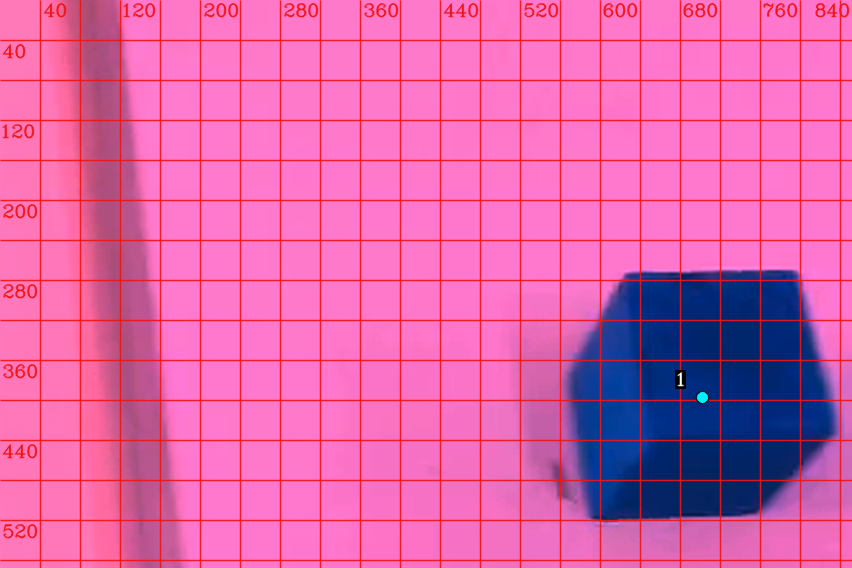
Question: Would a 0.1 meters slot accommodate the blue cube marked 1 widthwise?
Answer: Yes

